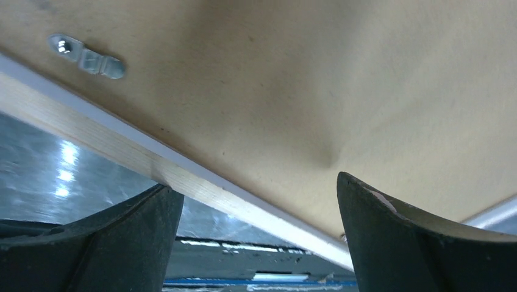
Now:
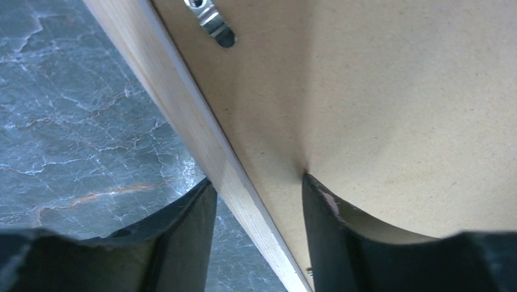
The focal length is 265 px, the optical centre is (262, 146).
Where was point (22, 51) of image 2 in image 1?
out of view
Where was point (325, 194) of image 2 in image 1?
on the gripper
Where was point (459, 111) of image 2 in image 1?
out of view
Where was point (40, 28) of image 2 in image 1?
out of view
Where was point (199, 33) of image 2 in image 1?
moved
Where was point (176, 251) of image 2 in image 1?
on the gripper
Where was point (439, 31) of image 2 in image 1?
out of view
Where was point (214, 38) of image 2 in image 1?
moved
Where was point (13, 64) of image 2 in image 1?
out of view
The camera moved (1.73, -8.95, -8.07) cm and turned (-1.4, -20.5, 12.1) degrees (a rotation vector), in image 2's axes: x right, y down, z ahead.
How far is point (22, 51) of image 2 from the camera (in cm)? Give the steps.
Match in image 1: out of view, so can't triangulate
Estimated depth ~ 10.5 cm
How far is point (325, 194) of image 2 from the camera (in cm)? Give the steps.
Match in image 1: it moves with the camera, so can't triangulate
Estimated depth ~ 10.8 cm
